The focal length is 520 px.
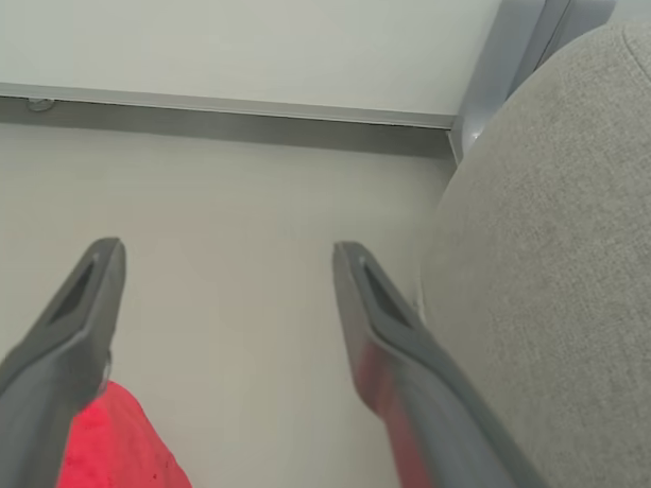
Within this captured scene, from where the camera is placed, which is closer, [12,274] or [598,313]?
[598,313]

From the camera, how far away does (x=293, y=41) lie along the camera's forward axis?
56.8 centimetres

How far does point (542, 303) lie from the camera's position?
0.27 meters

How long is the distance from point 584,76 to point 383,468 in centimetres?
32.6

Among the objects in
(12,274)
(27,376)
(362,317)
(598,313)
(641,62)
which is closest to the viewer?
(27,376)

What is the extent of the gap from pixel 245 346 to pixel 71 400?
43.3cm

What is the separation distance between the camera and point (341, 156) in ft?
2.28

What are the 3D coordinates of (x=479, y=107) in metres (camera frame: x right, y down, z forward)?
(0.170, -0.155, 0.629)

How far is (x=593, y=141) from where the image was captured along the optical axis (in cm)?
26.9

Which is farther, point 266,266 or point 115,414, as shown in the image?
point 266,266

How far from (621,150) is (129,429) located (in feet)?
0.92

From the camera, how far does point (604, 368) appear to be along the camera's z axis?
8.89 inches

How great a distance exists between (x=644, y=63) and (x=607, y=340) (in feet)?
0.45

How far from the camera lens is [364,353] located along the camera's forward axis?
92mm

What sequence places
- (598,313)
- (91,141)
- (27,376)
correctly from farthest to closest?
(91,141) → (598,313) → (27,376)

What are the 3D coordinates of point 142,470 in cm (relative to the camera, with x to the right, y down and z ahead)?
(-9.7, 12.3, 27.3)

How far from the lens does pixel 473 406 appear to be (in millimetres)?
78

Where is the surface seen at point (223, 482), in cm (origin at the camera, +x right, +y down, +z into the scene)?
(-8.2, 19.3, 42.4)

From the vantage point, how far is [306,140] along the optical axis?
2.321ft

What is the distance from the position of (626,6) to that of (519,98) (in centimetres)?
32.6

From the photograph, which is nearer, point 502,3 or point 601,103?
point 601,103

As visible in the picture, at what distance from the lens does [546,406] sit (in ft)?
0.82

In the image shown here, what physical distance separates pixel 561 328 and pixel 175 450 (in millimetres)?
318
